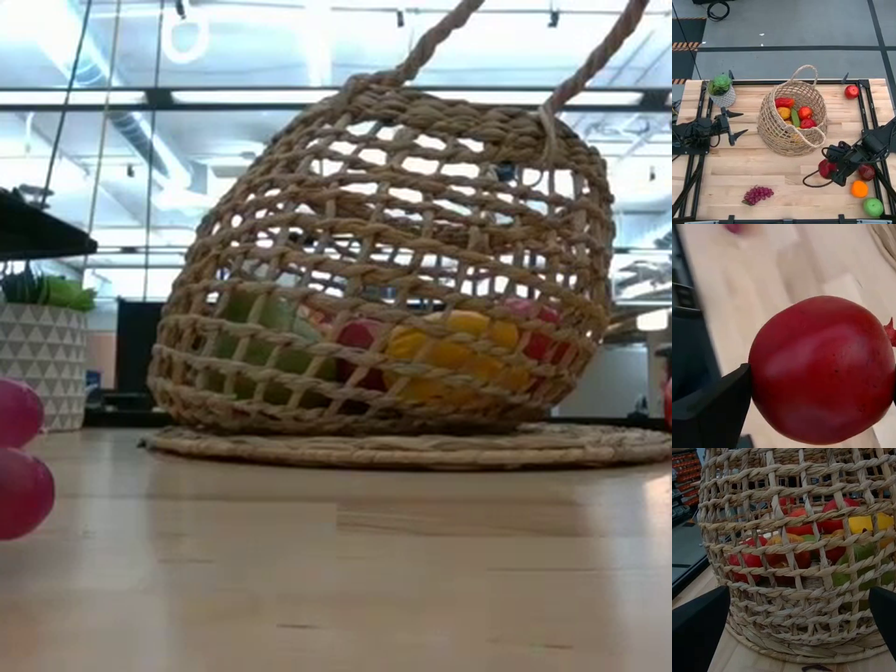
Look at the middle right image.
Input: fingers -> the red pomegranate at (820, 370): lateral, vertical, depth? In cm, please.
Output: Left 0.4 cm, up 1.5 cm and back 2.4 cm
